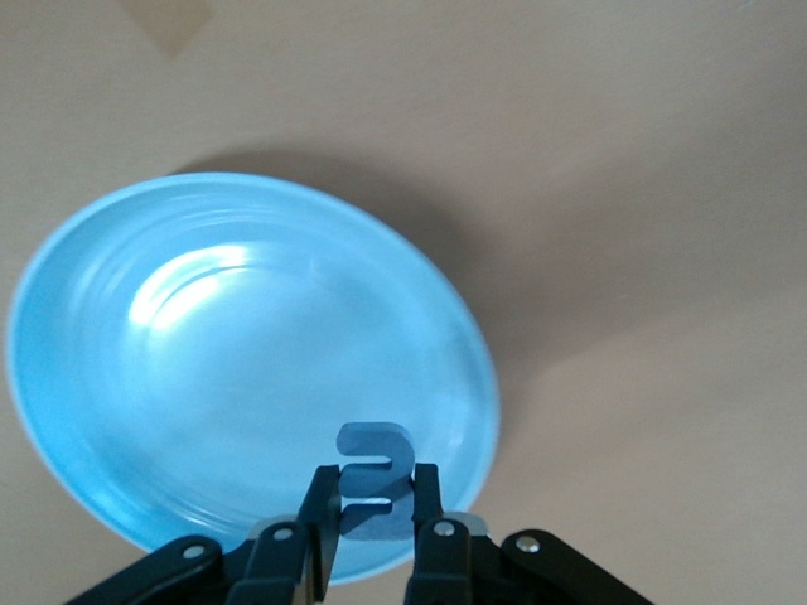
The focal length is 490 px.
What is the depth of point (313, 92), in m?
0.172
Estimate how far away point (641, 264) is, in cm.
19.1
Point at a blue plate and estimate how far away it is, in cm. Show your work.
Pixel: (208, 320)
Edges: (14, 393), (471, 317)
Apparent size = √((471 − 14)² + (393 − 317)²) = 463 px
Actual size ≈ 18.7 cm
Distance from the camera = focal length × actual size ÷ apparent size = 490 × 18.7 ÷ 463 = 19.8 cm
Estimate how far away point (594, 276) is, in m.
0.194
